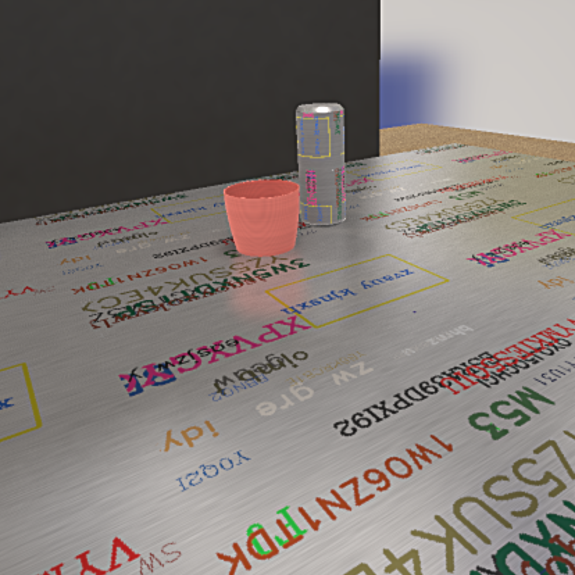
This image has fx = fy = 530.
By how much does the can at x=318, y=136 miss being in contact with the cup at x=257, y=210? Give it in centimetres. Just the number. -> 3.4
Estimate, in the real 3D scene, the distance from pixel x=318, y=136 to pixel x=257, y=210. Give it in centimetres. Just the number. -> 12.0
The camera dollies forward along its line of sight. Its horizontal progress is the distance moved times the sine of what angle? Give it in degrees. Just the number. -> 65
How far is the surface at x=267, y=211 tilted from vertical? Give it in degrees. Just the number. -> 4
